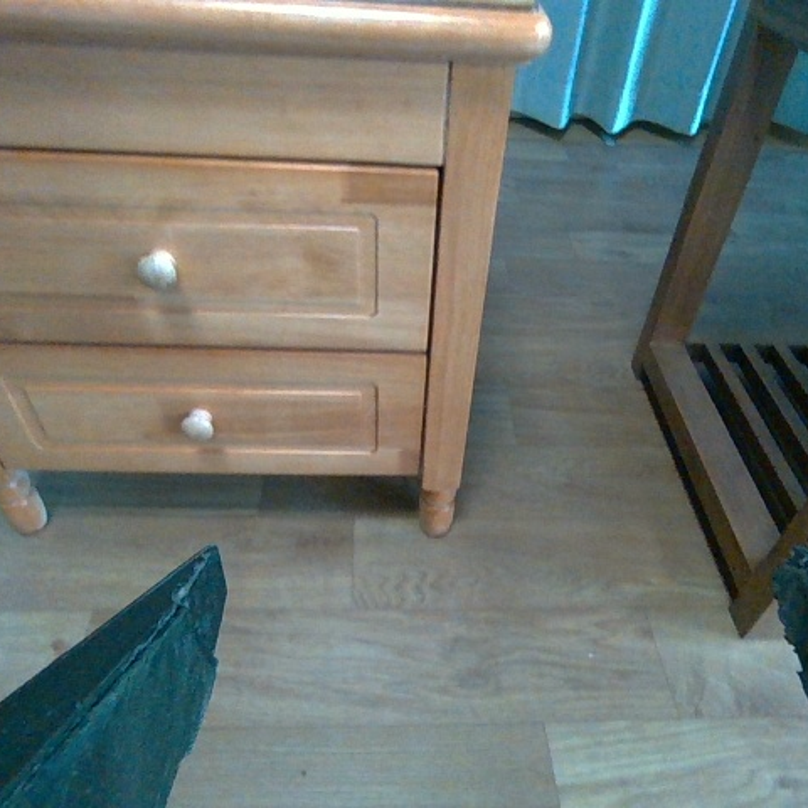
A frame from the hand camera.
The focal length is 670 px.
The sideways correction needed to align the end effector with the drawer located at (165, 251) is 19 cm to the left.
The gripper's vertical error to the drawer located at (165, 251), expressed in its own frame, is 6 cm down.
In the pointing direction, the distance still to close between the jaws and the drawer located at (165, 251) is 36 cm.
